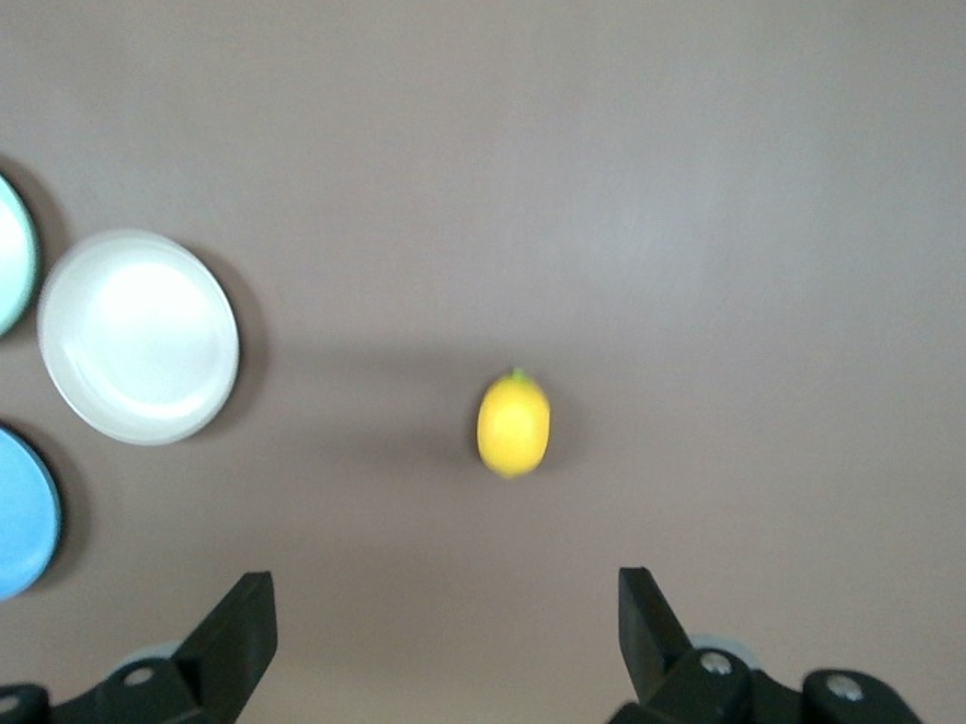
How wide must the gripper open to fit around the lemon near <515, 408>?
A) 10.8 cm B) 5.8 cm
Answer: B
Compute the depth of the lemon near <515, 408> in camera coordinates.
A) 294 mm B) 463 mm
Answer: B
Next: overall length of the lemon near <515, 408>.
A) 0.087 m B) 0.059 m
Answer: A
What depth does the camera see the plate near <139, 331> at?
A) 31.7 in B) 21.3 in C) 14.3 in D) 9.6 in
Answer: B
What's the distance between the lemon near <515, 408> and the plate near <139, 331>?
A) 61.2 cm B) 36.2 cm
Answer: B
